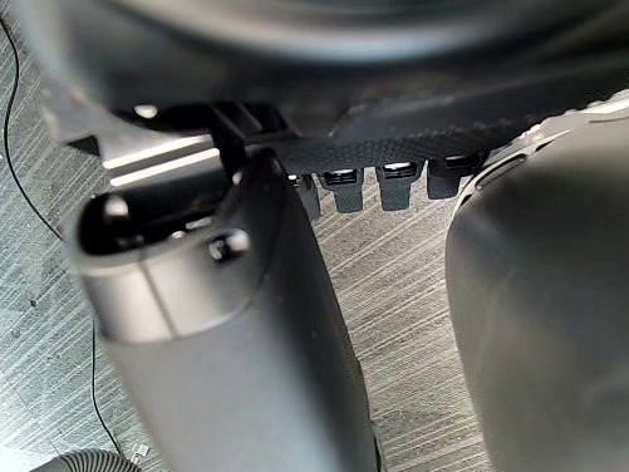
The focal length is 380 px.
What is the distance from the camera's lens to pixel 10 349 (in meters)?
1.03

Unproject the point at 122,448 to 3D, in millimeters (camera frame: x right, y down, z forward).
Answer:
(-468, 523, 953)

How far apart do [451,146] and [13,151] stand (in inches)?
42.77

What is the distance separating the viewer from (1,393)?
1076mm

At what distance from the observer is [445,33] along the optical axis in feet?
0.15

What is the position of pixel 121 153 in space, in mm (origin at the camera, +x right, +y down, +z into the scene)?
(-27, -11, 56)

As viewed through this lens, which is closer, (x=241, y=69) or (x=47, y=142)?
(x=241, y=69)

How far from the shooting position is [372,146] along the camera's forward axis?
0.08m

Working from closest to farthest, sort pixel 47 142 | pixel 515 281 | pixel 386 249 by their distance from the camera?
1. pixel 515 281
2. pixel 386 249
3. pixel 47 142

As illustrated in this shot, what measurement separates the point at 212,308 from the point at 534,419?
133 millimetres

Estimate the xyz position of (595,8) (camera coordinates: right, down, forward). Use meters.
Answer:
(0.033, -0.027, 0.043)

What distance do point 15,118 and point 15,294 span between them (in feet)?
1.37

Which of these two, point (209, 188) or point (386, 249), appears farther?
point (386, 249)

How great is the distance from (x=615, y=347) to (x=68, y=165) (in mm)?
978

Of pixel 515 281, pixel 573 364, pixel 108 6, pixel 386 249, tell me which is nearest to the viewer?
pixel 108 6

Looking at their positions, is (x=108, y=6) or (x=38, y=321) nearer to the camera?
(x=108, y=6)

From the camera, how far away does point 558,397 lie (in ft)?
0.40

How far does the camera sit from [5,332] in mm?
1028

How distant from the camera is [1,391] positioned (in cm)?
107.3

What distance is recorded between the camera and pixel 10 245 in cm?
96.7

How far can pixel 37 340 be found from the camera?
0.99 m

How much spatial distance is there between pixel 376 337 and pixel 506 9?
656mm

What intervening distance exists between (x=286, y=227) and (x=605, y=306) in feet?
0.41
